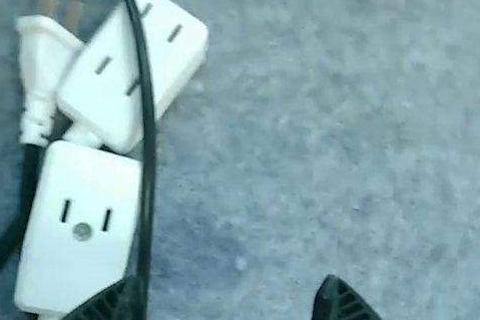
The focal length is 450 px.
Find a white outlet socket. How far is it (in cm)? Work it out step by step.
Pixel: (80, 233)
Edges: (29, 222), (129, 247)
Size in pixels = √((129 - 29)² + (247 - 222)²) = 103 px
Physical size ≈ 2.8 cm
Distance from the camera = focal length × physical size / size in pixels = 450 × 2.8 / 103 = 12.2 cm
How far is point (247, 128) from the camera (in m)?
0.16
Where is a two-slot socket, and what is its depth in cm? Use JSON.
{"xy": [175, 32], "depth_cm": 14.0}
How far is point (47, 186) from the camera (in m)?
0.12
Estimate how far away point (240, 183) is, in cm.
15.5
